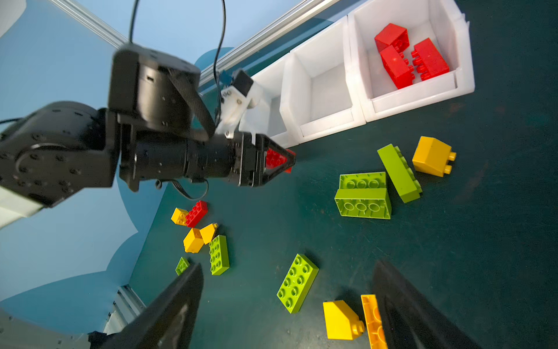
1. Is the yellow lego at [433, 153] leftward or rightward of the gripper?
Right.
